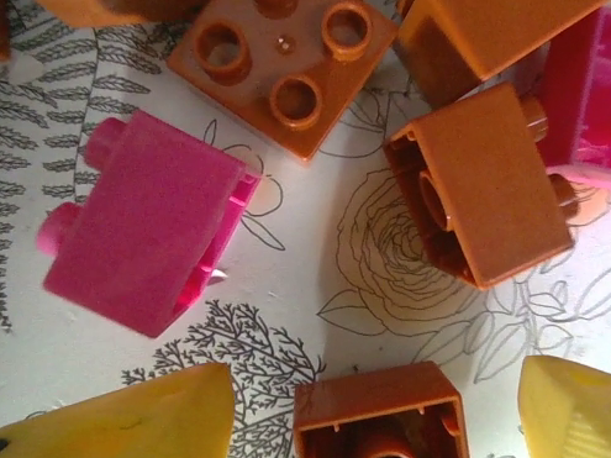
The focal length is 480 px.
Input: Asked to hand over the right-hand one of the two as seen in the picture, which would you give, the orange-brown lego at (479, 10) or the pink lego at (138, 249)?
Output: The orange-brown lego
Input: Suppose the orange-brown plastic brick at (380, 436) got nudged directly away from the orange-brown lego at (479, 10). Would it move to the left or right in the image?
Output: Left
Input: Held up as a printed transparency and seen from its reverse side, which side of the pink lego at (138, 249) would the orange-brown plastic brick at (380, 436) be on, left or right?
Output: Left
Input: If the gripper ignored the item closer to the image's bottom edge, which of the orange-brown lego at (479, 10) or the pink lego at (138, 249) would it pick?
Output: The orange-brown lego
